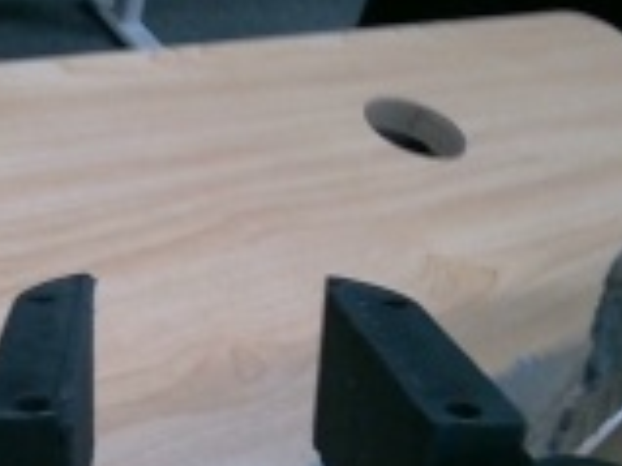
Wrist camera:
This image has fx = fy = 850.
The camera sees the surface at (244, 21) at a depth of 200.3cm.
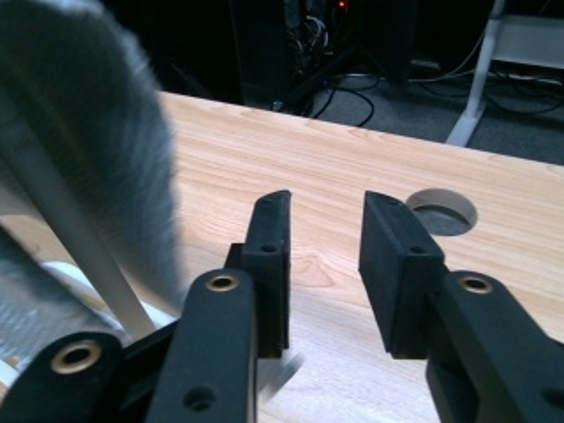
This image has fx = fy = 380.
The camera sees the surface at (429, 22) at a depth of 162.2cm.
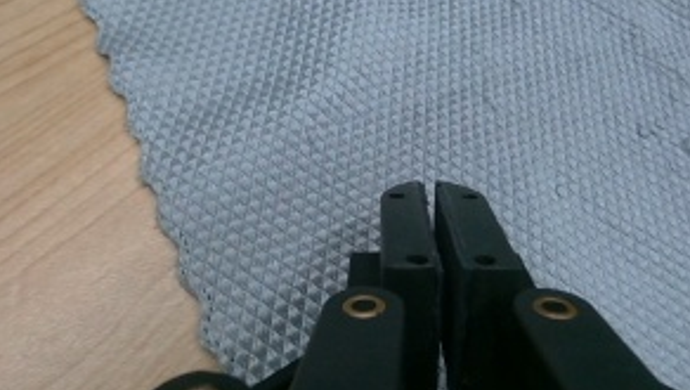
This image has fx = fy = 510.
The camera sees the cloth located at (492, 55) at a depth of 13.4cm.
